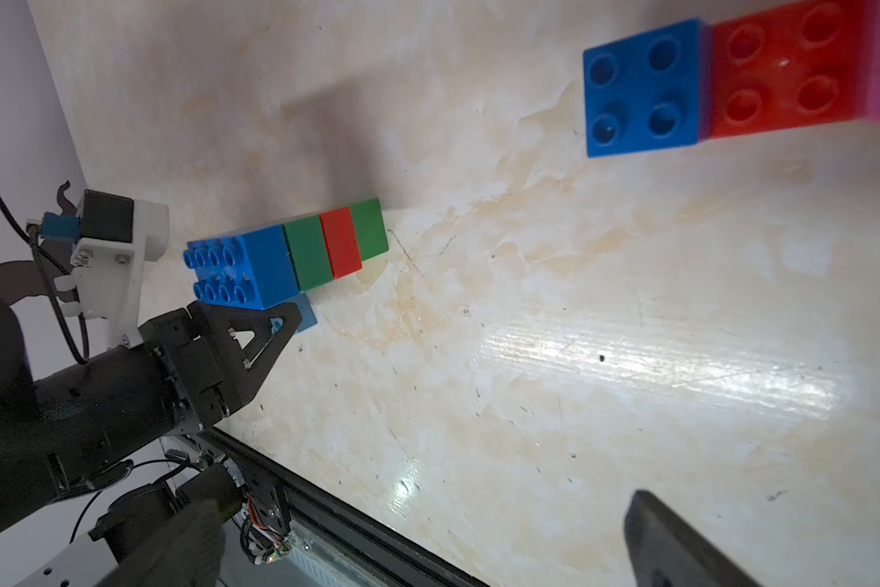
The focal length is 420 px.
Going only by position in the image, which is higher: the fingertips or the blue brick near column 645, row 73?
the blue brick near column 645, row 73
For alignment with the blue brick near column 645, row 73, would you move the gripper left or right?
right
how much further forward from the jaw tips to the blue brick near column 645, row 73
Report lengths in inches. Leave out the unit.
2.9
